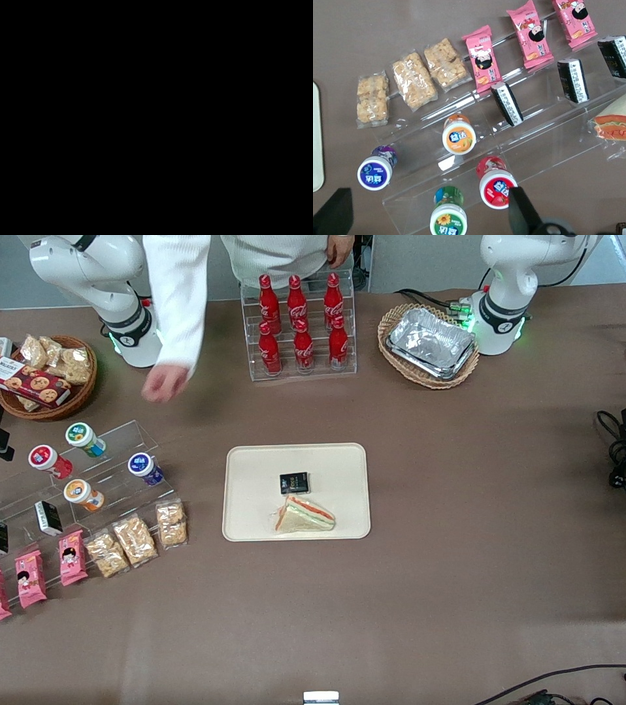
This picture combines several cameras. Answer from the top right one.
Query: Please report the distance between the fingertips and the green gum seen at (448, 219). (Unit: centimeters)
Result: roughly 25.9 cm
